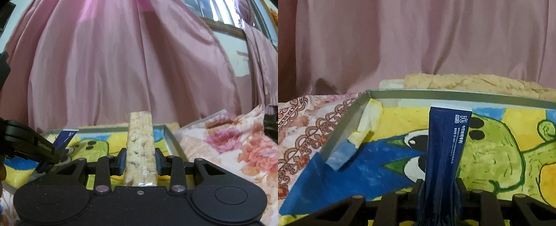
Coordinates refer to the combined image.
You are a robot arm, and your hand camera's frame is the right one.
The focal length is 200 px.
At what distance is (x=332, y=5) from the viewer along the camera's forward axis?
13.68 inches

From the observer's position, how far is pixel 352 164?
21.2 cm

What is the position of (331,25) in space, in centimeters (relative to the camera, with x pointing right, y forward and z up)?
(-18.9, 37.6, 19.5)

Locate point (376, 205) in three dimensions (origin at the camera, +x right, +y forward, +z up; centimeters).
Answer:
(-2.1, 9.0, -4.6)

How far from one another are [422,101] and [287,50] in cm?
41.0

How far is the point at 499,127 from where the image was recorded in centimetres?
24.9

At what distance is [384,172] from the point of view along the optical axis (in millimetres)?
204

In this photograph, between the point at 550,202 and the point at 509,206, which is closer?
the point at 509,206

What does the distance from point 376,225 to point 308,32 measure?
0.447 metres

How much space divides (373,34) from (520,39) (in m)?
0.333

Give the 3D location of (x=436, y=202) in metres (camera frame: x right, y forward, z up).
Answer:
(0.012, 0.118, -0.058)

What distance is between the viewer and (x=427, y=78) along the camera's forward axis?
43.5cm

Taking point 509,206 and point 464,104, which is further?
point 464,104

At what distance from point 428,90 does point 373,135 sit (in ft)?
0.337

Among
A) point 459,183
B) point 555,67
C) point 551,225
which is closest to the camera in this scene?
point 551,225

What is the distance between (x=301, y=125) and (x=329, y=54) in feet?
0.704

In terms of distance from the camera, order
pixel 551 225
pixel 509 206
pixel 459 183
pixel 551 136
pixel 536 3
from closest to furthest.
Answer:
pixel 551 225
pixel 509 206
pixel 459 183
pixel 551 136
pixel 536 3

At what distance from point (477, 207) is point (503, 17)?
38.9 cm

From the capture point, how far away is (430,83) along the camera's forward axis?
1.386ft

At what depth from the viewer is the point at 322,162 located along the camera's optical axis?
0.184m

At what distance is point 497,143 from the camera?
225 millimetres

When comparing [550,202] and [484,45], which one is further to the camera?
[484,45]

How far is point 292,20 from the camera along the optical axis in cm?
37.4
